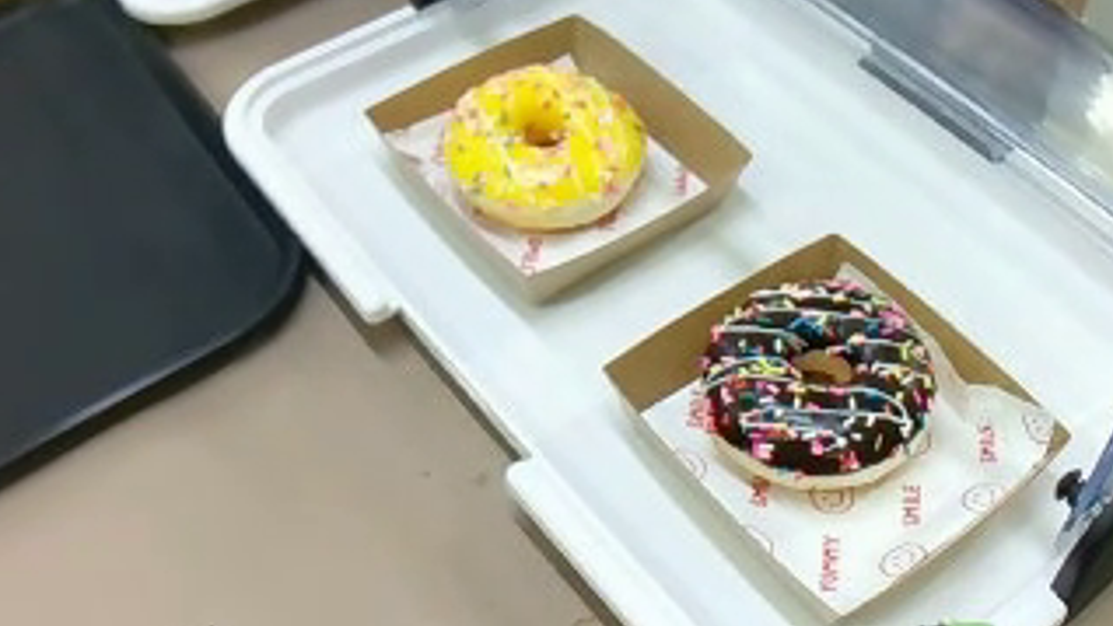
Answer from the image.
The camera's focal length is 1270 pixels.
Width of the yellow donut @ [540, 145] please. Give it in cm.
9.1 cm
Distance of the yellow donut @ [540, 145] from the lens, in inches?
23.4 in
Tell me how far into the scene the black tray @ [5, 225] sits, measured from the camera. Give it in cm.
58.7 cm
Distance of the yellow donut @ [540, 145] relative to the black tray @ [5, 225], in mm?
279 mm
